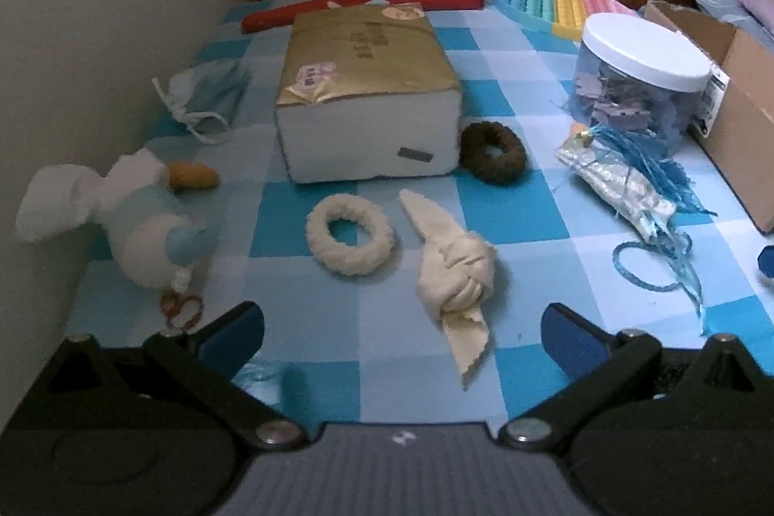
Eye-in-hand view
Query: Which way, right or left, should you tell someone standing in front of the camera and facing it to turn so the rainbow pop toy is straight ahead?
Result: left
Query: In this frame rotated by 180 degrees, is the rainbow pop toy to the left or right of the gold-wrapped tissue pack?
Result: left
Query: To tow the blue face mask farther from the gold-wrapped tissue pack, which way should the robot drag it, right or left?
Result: left
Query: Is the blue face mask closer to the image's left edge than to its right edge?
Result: yes
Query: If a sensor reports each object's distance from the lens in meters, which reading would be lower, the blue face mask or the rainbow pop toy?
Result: the blue face mask
